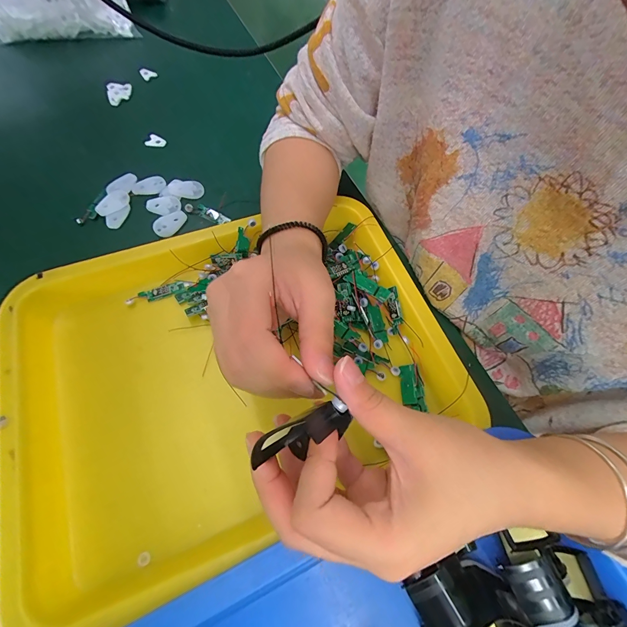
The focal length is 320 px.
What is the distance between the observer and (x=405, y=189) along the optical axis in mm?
293

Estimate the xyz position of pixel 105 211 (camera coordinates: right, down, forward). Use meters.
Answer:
(-0.219, -0.108, 0.342)

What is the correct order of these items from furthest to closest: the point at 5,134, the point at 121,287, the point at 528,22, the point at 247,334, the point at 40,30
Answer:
the point at 40,30
the point at 5,134
the point at 121,287
the point at 528,22
the point at 247,334

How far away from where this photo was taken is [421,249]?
0.283 m

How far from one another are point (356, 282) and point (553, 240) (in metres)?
0.143

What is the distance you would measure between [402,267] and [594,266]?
0.440 ft

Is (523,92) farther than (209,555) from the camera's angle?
No

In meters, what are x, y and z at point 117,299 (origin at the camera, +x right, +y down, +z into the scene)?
(-0.181, -0.013, 0.298)

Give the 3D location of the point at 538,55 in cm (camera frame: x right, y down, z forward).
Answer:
(11.4, -13.2, 16.5)

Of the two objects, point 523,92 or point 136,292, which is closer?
point 523,92

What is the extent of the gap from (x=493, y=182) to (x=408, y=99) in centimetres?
8.8

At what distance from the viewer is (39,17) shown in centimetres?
47.1

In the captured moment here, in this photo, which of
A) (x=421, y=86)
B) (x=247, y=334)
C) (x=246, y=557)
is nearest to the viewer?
(x=247, y=334)

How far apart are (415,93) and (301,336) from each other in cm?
19.6

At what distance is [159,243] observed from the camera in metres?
0.296

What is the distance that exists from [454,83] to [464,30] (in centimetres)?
2.4

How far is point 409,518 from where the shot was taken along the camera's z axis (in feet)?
0.414

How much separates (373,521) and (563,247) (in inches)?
7.65

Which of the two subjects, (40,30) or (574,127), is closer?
(574,127)

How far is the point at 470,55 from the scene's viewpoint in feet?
0.604

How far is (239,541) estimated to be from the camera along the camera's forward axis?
210mm

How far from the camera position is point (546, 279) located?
8.49 inches

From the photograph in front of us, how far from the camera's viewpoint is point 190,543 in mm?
225
